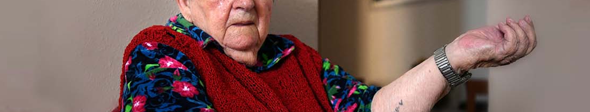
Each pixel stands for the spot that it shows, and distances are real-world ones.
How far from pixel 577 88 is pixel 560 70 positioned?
0.35ft

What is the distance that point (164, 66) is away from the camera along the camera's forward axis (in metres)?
0.95

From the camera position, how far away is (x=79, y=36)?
135 centimetres

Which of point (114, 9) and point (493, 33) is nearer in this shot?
point (493, 33)

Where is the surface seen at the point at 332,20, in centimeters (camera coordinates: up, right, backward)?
(27, 29, -497)

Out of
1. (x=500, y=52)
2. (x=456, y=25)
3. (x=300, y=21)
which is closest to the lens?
(x=500, y=52)

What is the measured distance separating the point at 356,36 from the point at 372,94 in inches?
162

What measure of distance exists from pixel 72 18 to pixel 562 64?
2259mm

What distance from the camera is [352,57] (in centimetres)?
525

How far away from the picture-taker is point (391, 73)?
15.7 feet

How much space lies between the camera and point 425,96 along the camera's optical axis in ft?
3.54

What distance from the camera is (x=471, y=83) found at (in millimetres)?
3684

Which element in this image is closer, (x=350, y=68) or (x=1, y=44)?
(x=1, y=44)

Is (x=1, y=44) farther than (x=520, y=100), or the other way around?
(x=520, y=100)

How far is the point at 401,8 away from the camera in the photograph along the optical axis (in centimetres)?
467

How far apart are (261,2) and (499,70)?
1998mm

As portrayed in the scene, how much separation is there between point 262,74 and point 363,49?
405 cm

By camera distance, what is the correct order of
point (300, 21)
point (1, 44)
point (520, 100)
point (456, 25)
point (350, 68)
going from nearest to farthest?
point (1, 44) < point (300, 21) < point (520, 100) < point (456, 25) < point (350, 68)

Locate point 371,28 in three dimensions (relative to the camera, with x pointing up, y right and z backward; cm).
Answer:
(22, 59, -500)

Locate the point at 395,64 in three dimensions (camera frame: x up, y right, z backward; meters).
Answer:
(-0.06, 0.73, -4.70)

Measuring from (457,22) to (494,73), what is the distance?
4.00 ft

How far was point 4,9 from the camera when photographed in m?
1.33

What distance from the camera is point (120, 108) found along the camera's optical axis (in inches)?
39.6
